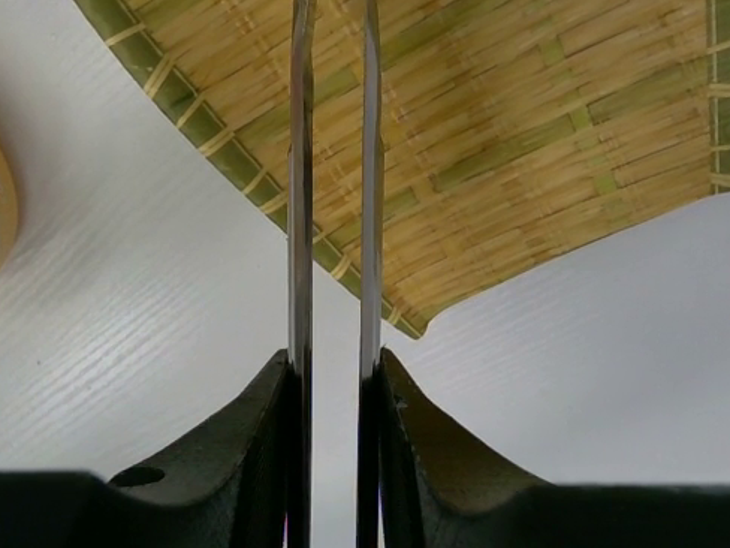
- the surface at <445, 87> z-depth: 18.6 cm
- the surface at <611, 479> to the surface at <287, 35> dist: 25.9 cm
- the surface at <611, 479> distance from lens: 29.7 cm
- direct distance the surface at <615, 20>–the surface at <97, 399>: 27.9 cm
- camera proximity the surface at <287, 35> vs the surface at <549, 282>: The surface at <287, 35>
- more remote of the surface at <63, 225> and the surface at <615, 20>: The surface at <63, 225>
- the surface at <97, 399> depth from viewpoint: 29.4 cm
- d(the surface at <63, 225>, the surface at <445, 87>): 16.4 cm
